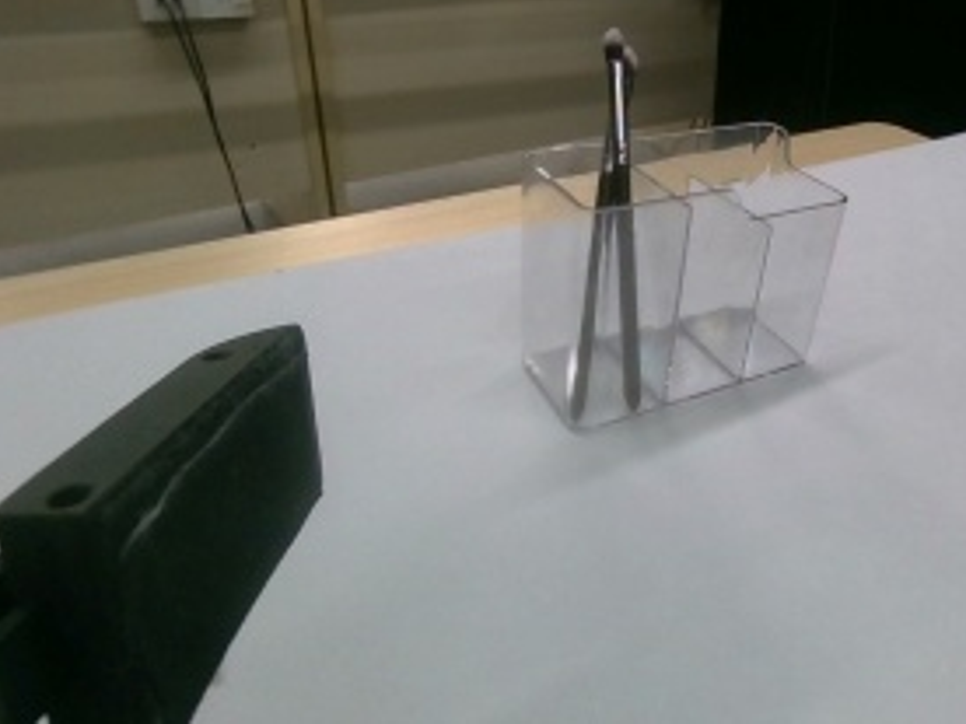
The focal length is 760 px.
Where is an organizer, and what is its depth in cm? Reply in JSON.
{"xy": [698, 264], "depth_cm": 29.2}
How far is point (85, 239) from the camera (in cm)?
130.6
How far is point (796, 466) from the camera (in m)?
0.302
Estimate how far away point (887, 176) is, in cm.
57.8
